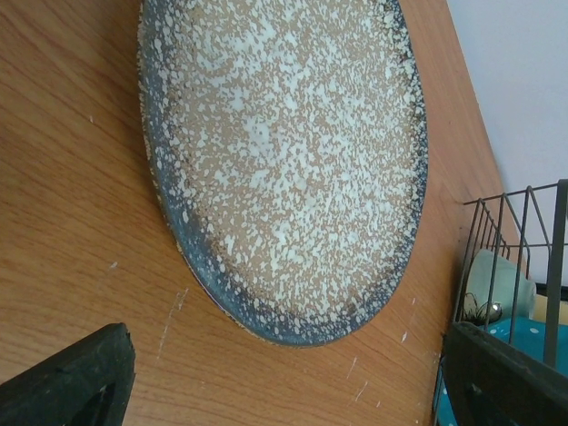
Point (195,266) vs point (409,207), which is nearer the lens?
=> point (195,266)
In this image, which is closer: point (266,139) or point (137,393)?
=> point (137,393)
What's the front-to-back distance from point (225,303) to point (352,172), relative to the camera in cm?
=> 10.1
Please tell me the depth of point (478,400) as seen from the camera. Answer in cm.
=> 8.0
